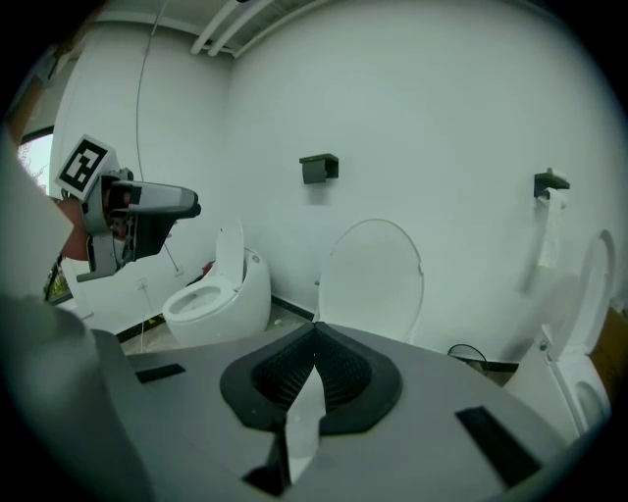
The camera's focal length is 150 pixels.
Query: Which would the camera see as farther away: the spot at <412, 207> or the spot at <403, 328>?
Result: spot at <412, 207>
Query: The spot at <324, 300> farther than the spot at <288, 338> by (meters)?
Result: 0.464
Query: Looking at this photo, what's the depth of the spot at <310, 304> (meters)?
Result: 1.056
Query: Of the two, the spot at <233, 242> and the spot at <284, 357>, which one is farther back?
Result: spot at <233, 242>
